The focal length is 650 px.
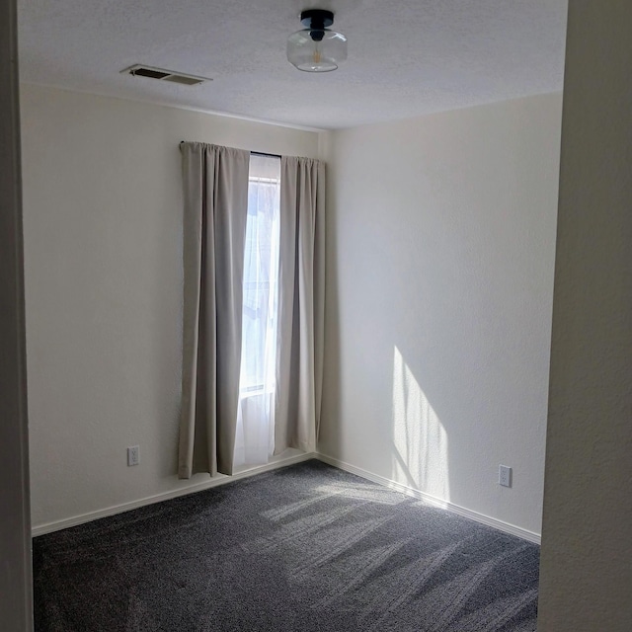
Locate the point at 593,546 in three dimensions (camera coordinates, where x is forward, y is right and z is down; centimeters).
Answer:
(94, 40, 33)

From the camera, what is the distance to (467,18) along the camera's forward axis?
227cm

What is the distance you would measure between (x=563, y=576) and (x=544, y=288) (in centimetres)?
267

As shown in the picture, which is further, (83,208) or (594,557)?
(83,208)

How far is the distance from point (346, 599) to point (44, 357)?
202 centimetres

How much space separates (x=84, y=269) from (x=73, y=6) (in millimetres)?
1703

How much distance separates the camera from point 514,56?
8.95 feet

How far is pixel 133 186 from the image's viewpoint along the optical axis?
380 centimetres

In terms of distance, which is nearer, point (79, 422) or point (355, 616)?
point (355, 616)

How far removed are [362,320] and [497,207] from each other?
1.26m

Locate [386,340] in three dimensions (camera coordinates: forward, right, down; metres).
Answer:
(4.33, 0.47, 0.16)

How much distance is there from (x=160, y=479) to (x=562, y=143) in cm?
364

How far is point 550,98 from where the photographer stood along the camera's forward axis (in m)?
3.36

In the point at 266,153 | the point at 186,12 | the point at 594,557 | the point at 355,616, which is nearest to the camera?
the point at 594,557

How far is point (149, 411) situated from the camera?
400 centimetres

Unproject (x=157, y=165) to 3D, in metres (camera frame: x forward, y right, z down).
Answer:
(3.88, -0.95, -0.90)

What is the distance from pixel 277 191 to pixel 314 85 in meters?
1.21

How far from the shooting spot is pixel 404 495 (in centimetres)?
425

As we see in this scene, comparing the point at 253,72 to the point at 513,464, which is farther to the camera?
the point at 513,464

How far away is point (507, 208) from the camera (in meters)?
3.61

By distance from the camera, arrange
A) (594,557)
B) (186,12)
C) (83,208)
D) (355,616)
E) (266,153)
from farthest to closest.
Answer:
(266,153)
(83,208)
(355,616)
(186,12)
(594,557)

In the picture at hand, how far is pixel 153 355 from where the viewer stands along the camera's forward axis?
3979mm

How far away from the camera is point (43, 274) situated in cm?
350
